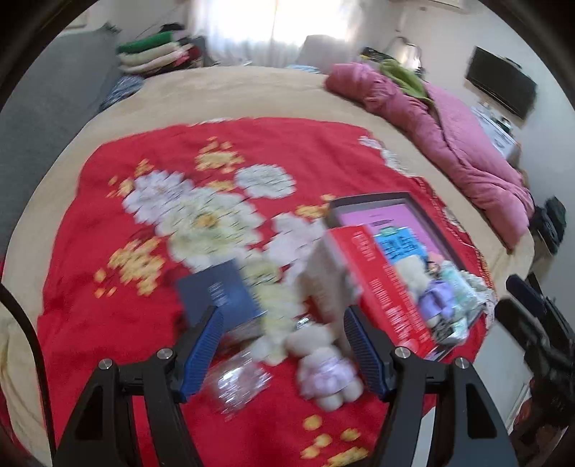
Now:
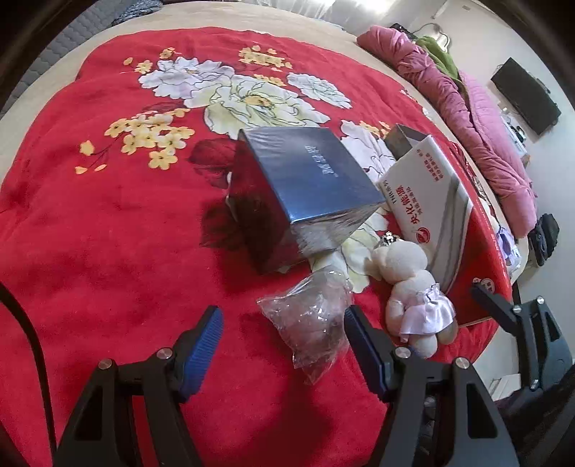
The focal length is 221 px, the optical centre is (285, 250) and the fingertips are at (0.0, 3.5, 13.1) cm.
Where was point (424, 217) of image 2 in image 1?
[330, 302]
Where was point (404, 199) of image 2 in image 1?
[318, 286]
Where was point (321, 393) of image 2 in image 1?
[256, 427]
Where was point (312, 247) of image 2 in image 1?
[240, 337]
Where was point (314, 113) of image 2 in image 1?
[253, 216]
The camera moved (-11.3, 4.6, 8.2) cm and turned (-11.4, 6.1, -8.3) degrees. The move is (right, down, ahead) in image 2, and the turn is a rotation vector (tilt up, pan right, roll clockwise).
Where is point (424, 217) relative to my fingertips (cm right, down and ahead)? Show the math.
In image 1: (330, 302)
Lens distortion: too large to triangulate
Depth by eye ≈ 17.7 cm
Right of the camera ≈ 13.2 cm
Down from the camera ≈ -3.2 cm
Offset = (right, down, depth) − fingertips = (13.2, -3.2, 17.7) − (0.0, 3.5, 13.1) = (13.2, -6.7, 4.6) cm
Between the fingers? no
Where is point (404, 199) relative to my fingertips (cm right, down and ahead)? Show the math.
In image 1: (318, 286)
Lens distortion: too large to triangulate
Depth by eye ≈ 19.5 cm
Right of the camera ≈ 12.0 cm
Down from the camera ≈ -5.2 cm
Offset = (right, down, depth) − fingertips = (12.0, -5.2, 19.5) − (0.0, 3.5, 13.1) = (12.0, -8.7, 6.4) cm
Between the fingers? no
